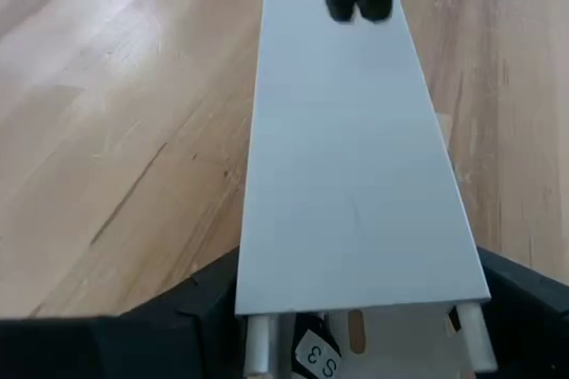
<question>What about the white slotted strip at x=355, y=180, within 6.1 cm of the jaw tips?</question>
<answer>Yes</answer>
